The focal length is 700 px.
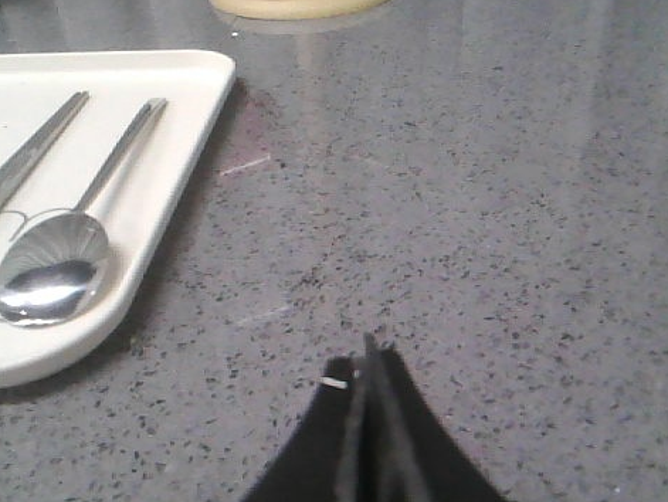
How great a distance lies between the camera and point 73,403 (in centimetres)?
20.4

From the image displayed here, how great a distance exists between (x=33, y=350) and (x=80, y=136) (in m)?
0.18

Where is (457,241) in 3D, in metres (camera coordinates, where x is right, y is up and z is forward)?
(0.046, 0.003, 0.257)

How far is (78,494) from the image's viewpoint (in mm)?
178

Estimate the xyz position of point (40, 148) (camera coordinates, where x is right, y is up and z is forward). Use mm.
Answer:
(-139, 49, 335)

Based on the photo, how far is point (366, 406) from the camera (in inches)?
3.74

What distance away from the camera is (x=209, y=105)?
372 millimetres

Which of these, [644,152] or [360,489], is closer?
[360,489]

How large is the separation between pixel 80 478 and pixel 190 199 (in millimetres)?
139

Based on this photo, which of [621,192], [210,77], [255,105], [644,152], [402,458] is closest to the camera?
[402,458]

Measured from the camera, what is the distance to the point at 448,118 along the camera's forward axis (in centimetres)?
34.9

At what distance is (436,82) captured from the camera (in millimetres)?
391

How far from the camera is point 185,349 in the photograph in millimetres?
219

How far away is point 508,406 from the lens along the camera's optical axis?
19.2 cm

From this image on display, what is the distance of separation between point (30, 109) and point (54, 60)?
0.05 m

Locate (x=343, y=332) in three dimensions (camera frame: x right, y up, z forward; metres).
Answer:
(0.003, -0.026, 0.220)

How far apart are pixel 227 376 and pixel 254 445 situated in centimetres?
2.8

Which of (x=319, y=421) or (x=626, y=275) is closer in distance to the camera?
(x=319, y=421)

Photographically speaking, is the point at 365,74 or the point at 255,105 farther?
the point at 365,74

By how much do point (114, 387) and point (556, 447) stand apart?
12.4 centimetres

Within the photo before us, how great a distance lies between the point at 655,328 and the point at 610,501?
6.8 cm

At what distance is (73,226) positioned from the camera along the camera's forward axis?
0.842ft

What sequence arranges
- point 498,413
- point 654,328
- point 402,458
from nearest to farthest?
point 402,458 → point 498,413 → point 654,328
